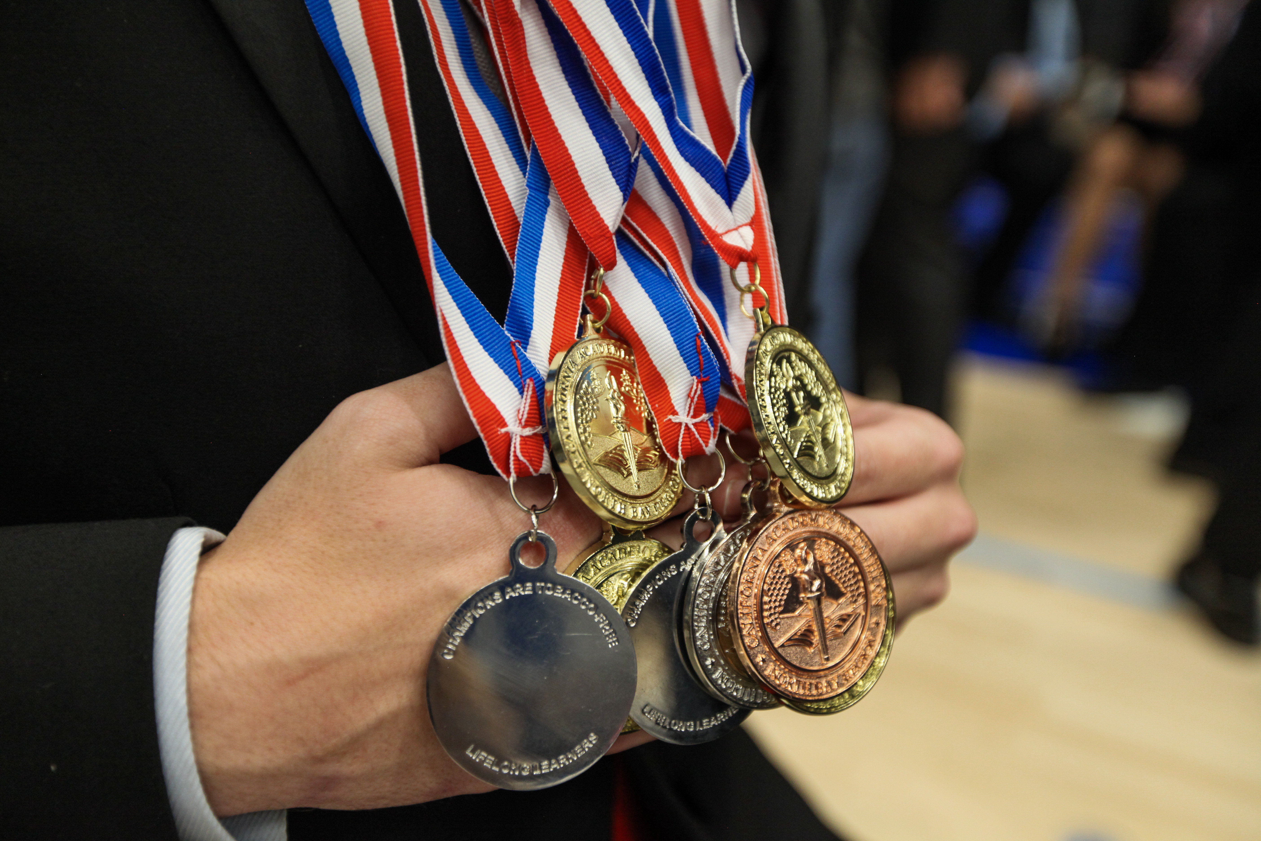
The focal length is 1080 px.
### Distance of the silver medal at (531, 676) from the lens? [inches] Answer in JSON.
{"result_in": 10.2}

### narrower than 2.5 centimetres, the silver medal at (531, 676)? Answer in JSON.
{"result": false}

